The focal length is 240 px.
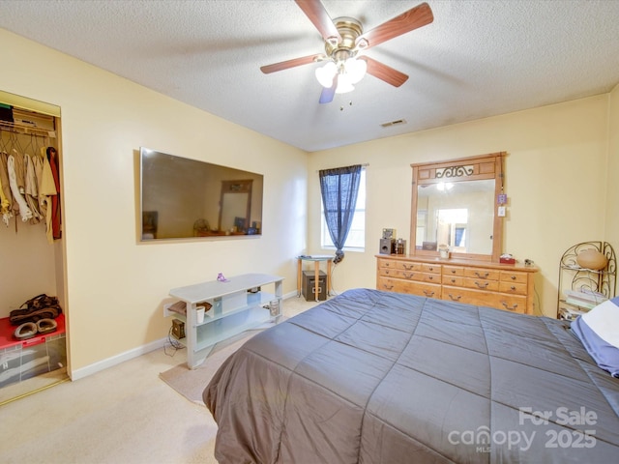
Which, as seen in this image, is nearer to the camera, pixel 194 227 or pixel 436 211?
pixel 194 227

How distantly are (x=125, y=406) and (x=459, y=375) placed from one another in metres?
2.19

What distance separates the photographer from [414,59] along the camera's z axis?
6.30ft

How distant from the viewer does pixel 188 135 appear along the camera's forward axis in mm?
2705

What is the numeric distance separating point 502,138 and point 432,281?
74.7 inches

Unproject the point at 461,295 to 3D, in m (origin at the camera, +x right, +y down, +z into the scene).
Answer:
(1.74, 0.72, 2.74)

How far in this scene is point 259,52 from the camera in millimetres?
1868

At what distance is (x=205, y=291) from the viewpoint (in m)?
2.49

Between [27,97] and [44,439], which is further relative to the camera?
[27,97]

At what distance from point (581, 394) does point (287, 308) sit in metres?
3.11

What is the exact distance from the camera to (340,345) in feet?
4.18

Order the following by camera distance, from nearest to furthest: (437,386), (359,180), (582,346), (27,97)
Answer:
(437,386)
(582,346)
(27,97)
(359,180)

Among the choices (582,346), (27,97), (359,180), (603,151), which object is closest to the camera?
(582,346)

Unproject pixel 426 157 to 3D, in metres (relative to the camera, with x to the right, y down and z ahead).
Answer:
(1.63, -1.05, 3.34)

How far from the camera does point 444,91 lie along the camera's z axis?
236 cm

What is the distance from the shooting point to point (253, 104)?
265cm

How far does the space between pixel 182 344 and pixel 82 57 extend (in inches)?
107

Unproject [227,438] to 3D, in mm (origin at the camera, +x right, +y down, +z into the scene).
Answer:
(-422, 1067, 1236)

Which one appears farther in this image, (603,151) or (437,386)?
(603,151)

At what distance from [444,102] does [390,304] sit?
88.2 inches

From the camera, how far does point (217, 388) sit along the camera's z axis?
138cm

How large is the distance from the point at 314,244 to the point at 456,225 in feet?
7.56

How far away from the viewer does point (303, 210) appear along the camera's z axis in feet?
14.5
